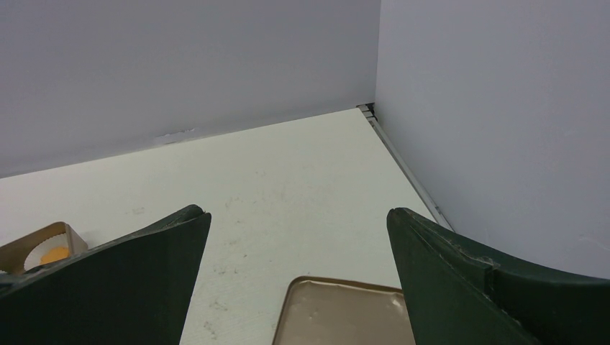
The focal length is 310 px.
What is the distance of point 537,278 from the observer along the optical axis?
0.061 meters

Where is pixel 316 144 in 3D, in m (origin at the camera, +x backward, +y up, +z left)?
(-0.685, 0.060, -0.031)

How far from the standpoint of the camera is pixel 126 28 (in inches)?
23.57

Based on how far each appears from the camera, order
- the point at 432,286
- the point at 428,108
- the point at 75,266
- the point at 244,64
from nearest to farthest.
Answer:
the point at 75,266 → the point at 432,286 → the point at 428,108 → the point at 244,64

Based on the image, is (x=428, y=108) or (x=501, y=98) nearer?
(x=501, y=98)

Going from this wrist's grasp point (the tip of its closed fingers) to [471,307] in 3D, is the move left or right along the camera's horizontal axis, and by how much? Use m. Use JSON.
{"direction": "right", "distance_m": 0.046}

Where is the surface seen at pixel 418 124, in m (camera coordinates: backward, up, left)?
(-0.613, 0.094, -0.227)

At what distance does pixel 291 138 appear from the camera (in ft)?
2.339

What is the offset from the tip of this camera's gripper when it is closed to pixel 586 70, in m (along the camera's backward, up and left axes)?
(-0.142, 0.115, -0.271)

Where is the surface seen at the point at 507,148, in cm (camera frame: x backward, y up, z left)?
(-40.3, 3.1, -26.7)

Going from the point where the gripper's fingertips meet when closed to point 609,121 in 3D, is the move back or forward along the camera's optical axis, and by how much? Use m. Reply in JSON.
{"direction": "forward", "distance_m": 0.131}

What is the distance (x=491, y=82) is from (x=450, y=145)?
0.446ft

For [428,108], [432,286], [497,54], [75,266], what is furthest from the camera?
[428,108]

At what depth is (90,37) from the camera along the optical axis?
598mm

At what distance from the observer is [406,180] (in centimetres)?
57.7

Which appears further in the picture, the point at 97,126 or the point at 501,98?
the point at 97,126

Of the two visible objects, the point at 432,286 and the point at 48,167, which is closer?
the point at 432,286

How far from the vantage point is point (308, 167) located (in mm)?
631

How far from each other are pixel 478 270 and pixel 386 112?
71.4 centimetres

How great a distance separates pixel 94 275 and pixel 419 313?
10.3cm

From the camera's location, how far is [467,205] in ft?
1.658

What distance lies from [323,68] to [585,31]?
1.662ft

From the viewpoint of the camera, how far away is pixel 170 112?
0.731 m

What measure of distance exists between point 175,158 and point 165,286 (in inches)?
25.45

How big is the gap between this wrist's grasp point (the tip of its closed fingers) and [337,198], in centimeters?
41.9

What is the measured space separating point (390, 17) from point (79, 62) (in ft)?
2.093

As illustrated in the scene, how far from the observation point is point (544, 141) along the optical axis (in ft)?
1.146
